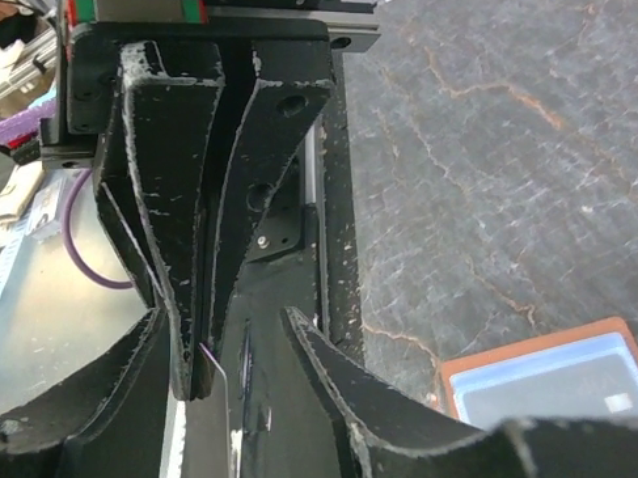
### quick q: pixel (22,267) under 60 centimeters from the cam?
No.

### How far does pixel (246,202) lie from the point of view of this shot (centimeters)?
15.9 centimeters.

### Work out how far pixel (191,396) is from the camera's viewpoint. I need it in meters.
0.183 meters.

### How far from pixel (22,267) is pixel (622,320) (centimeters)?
68.2 centimeters.

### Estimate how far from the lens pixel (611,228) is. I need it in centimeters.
38.8 centimeters.

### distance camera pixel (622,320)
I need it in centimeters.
34.5 centimeters.

